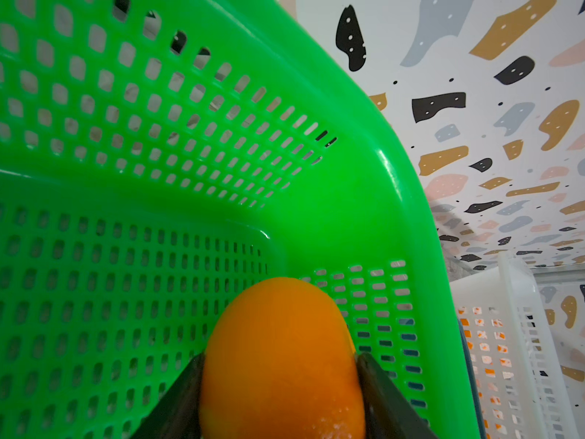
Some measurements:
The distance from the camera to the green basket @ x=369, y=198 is 12.6 centimetres.
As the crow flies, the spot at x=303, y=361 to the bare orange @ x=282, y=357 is 0.7 centimetres.
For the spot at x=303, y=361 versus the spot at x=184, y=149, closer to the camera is the spot at x=303, y=361.
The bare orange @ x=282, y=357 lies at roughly 7.5 centimetres from the camera.
